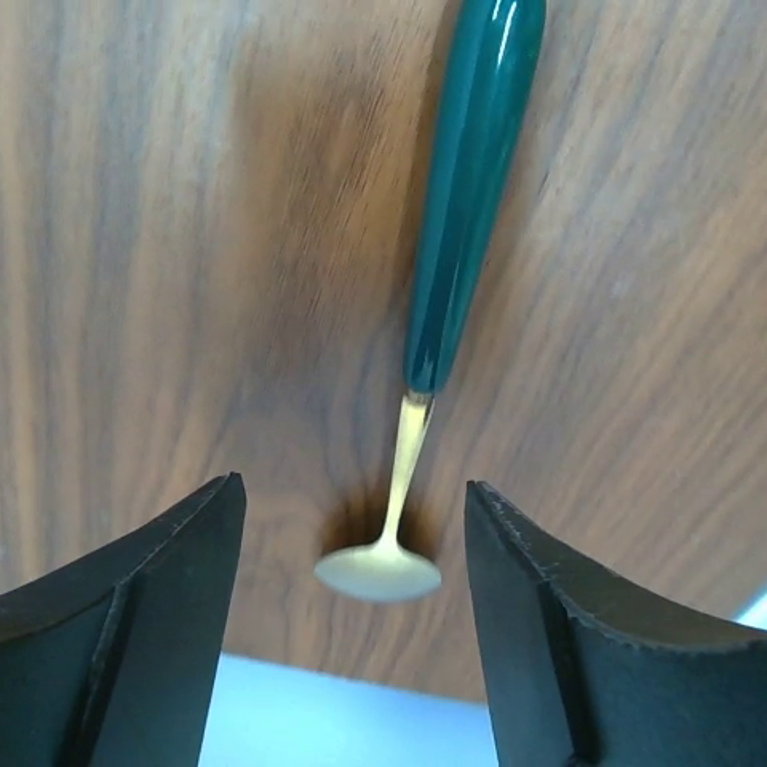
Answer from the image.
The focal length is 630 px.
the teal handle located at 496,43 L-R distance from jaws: 2.7 cm right.
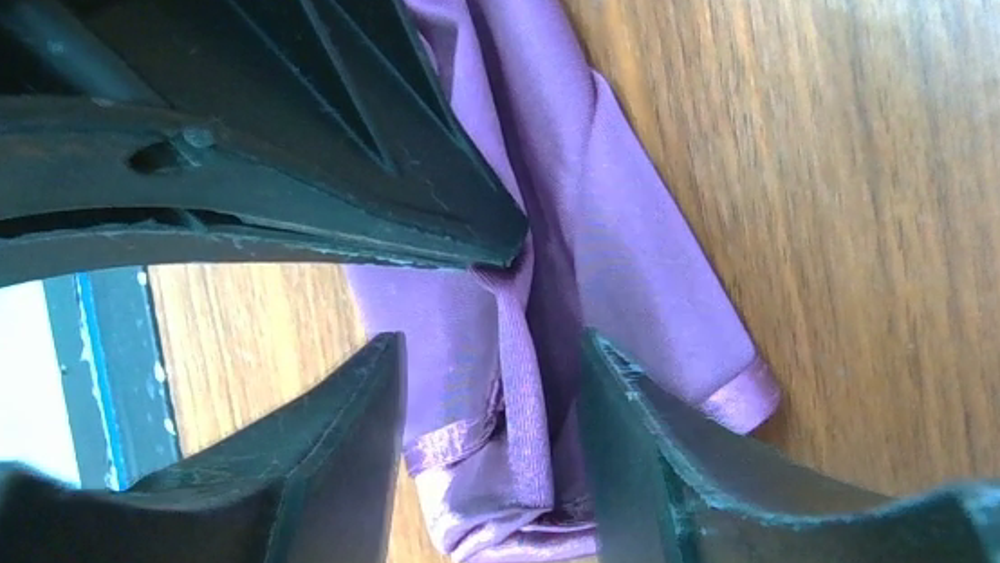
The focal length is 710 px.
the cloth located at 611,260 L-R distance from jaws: 2.5 cm right.
